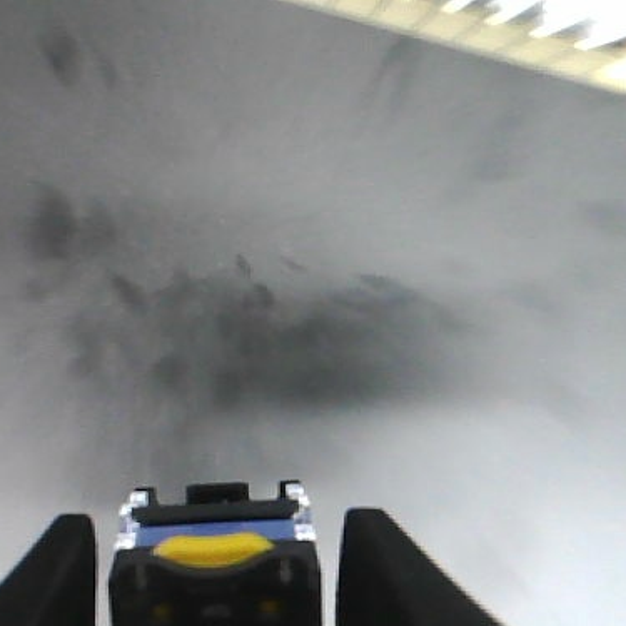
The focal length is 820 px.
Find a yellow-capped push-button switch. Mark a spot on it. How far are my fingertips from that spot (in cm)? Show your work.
Where the fingertips would meet: at (222, 569), depth ~ 12.0 cm
Yellow-capped push-button switch: at (191, 550), depth ~ 11.9 cm
Forward = object depth - fingertip depth = 11.9 - 12.0 = -0.1 cm
Right of the fingertips ~ -0.5 cm
Down from the fingertips ~ -0.3 cm
Distance = sqrt(forward**2 + right**2 + down**2) = sqrt((-0.1)**2 + (-0.5)**2 + (-0.3)**2) = 0.6 cm
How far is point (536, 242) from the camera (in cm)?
19.4
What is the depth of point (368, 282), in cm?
19.6
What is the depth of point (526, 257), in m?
0.194
